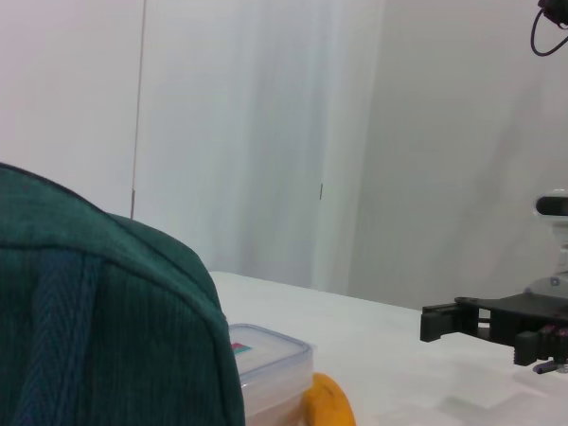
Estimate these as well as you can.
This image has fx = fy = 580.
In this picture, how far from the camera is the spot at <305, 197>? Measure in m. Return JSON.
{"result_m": 1.295}
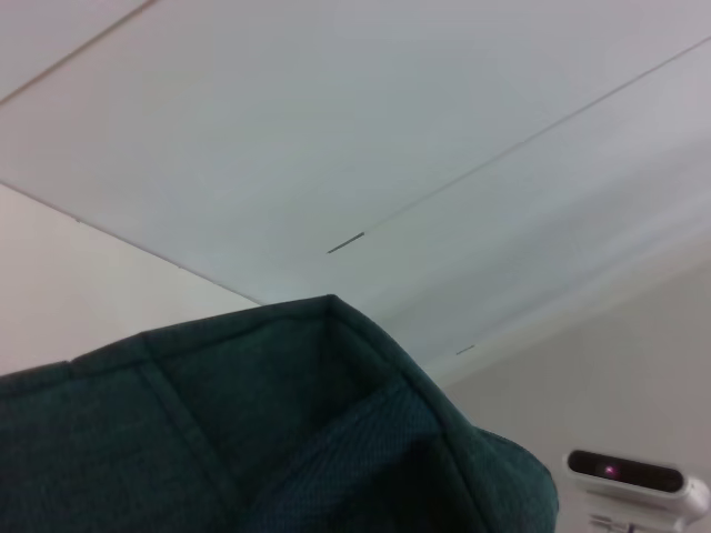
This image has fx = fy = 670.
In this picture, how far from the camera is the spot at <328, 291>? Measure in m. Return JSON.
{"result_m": 0.812}
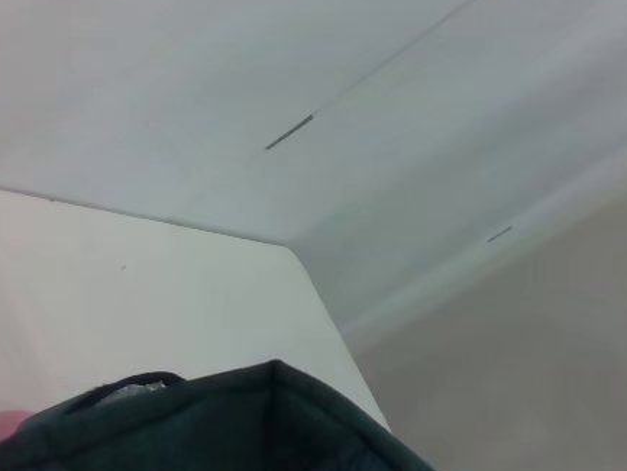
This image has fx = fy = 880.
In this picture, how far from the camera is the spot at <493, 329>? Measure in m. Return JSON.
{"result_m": 1.529}
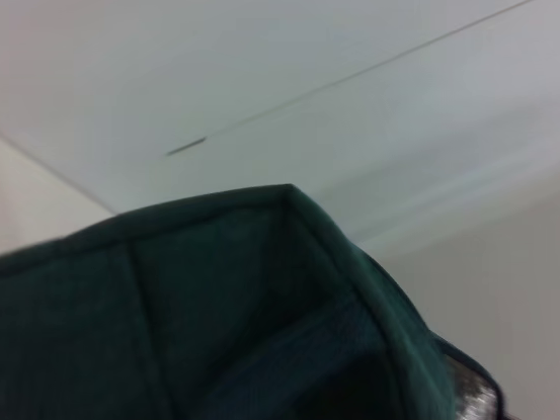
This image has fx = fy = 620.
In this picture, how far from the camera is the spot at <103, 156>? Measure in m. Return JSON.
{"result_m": 0.606}
